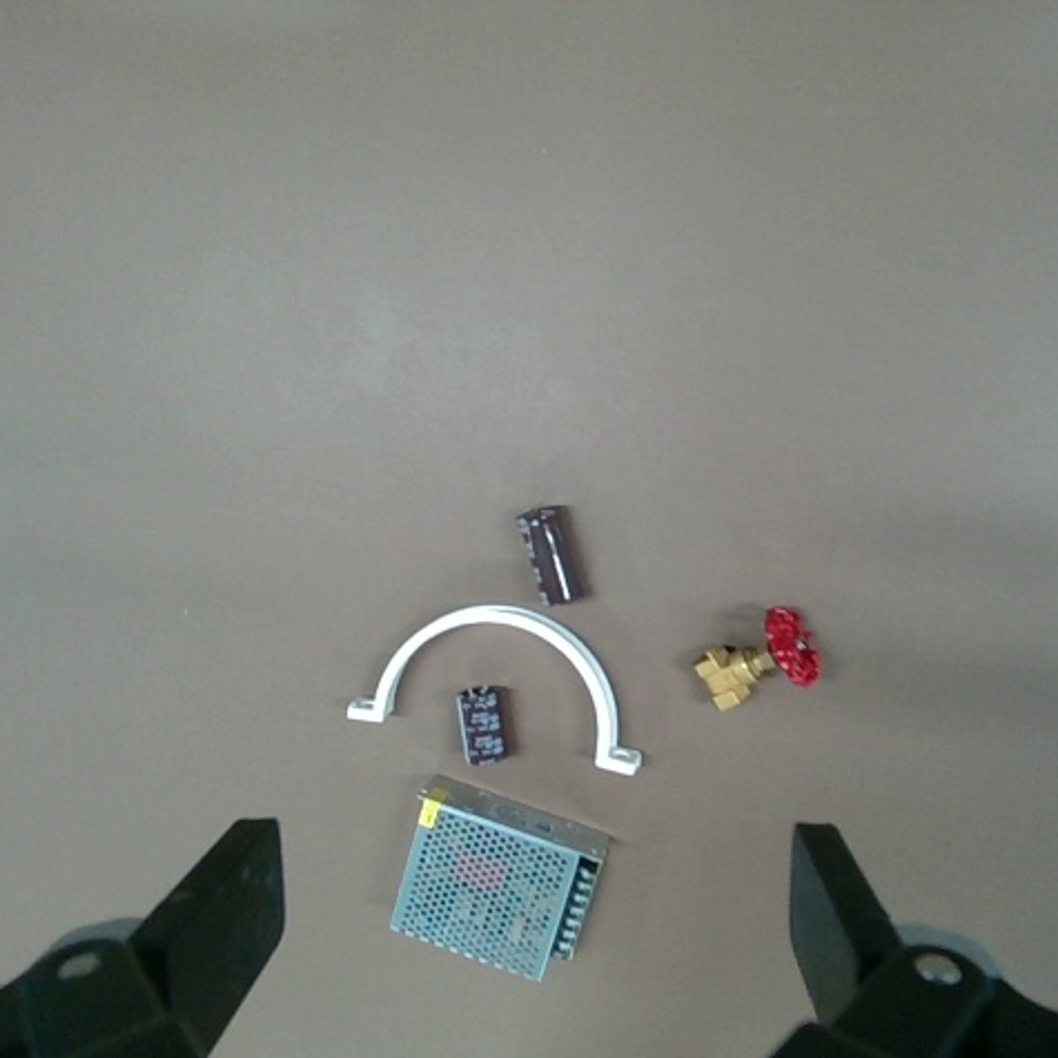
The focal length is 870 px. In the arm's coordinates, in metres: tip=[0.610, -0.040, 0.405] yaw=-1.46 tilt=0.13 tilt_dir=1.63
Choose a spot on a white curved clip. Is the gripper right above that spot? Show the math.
White curved clip: at (615, 758)
Going straight down, the gripper lands at: (657, 586)
Gap right in the image ~ -0.028 m
Gap up in the image ~ -0.111 m
Image right, in the arm's axes = (cos(yaw), sin(yaw)) = (cos(-1.46), sin(-1.46)) = (0.111, -0.994)
Image up, in the arm's axes = (-sin(yaw), cos(yaw)) = (0.994, 0.111)
Move = gap right * image right + gap up * image up = -0.028 * (0.111, -0.994) + (-0.111) * (0.994, 0.111) = (-0.113, 0.016) m
New position = tip + move = (0.610, -0.040) + (-0.113, 0.016) = (0.497, -0.024) m
Length of the move = sqrt((-0.113)**2 + 0.016**2) = 0.114 m
Lined up (within 0.02 m)? 0.114 >= 0.02, so no
